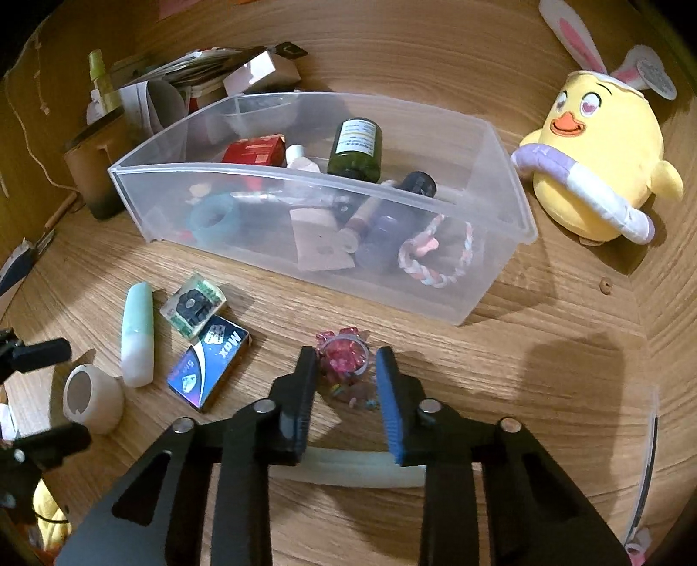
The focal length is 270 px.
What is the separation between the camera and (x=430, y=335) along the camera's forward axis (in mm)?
138

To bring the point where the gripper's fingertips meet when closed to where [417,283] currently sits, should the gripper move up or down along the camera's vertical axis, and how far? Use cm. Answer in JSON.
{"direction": "up", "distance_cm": 3.9}

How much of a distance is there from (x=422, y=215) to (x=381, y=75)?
0.285m

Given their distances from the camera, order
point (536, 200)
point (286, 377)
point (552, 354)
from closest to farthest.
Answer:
point (286, 377)
point (552, 354)
point (536, 200)

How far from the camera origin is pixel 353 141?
179 mm

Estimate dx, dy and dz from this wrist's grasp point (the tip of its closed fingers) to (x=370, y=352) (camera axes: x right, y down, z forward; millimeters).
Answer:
(12, -5, 1)

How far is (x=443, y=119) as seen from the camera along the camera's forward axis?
7.13 inches

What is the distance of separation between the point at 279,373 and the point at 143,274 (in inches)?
5.52

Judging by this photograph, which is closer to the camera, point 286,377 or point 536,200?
point 286,377

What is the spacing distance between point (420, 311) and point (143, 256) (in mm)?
215

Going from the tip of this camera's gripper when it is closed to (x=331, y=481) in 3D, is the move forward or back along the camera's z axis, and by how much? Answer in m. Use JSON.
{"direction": "back", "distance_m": 0.044}

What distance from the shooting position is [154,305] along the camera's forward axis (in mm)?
148

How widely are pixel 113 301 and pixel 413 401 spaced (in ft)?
0.694

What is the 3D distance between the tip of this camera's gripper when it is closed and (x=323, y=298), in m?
0.041

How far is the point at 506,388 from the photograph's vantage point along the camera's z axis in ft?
0.381

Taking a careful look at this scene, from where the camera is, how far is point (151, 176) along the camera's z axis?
12.0cm

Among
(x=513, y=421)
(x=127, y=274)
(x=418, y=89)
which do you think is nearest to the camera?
(x=513, y=421)

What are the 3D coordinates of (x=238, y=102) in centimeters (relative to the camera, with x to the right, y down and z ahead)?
(-11.2, -19.8, 21.8)

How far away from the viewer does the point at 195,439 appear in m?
0.060

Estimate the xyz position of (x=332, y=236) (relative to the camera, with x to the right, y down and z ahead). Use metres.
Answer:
(-0.005, -0.024, 0.119)

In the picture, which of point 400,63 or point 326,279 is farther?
point 400,63

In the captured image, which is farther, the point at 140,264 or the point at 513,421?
the point at 140,264

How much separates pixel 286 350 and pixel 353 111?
204 millimetres

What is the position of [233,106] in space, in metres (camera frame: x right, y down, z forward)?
(-0.117, -0.193, 0.219)

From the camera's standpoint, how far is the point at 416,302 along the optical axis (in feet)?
0.449

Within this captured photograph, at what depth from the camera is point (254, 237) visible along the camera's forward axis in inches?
5.53

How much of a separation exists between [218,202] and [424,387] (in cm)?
14.0
